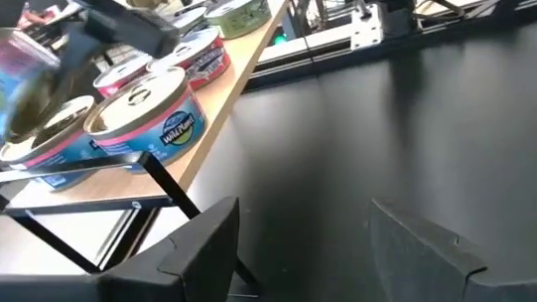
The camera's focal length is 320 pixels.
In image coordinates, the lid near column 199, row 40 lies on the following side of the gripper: left.
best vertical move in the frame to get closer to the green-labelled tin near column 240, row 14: up
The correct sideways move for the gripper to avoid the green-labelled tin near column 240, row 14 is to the right.
